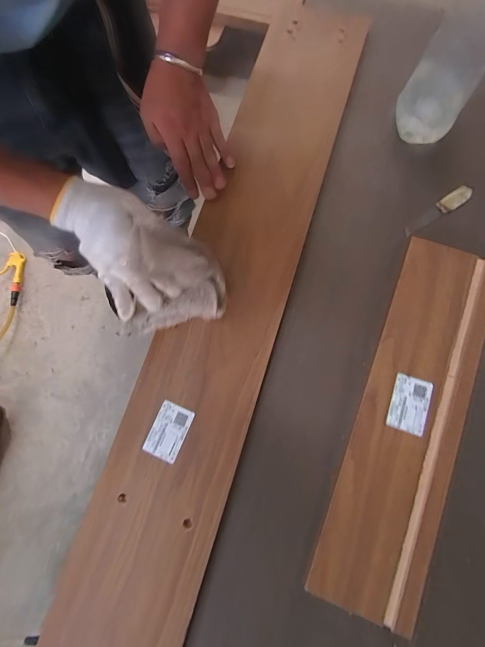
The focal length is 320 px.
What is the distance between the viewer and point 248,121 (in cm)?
46.0

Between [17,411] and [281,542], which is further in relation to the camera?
[17,411]

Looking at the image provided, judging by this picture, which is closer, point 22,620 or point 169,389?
point 169,389

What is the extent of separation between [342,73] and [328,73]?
0.064 ft

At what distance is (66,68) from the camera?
1.390ft

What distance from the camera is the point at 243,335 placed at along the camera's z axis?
39.4cm

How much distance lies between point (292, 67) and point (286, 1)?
1.020 metres

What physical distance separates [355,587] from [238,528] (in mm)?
131

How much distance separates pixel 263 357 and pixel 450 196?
0.327 metres

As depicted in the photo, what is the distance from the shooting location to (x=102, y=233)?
0.371 m

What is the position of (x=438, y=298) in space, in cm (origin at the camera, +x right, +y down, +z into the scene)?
(23.5, -3.0, 39.6)

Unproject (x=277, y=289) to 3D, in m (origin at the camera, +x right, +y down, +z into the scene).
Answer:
(0.044, -0.043, 0.407)

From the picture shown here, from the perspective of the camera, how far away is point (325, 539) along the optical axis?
0.348 m

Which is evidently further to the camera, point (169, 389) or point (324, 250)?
point (324, 250)

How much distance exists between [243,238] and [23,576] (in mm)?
1205

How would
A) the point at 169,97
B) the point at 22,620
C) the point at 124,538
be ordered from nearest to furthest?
1. the point at 124,538
2. the point at 169,97
3. the point at 22,620

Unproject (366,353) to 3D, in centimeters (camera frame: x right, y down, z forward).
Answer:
(15.1, 3.6, 39.8)

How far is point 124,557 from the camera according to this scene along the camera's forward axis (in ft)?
1.133

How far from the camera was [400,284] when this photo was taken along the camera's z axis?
405mm

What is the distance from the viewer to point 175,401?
381 mm

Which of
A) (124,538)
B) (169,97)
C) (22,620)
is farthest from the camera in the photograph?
(22,620)

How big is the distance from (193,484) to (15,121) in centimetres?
53.7

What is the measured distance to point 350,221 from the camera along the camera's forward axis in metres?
0.453
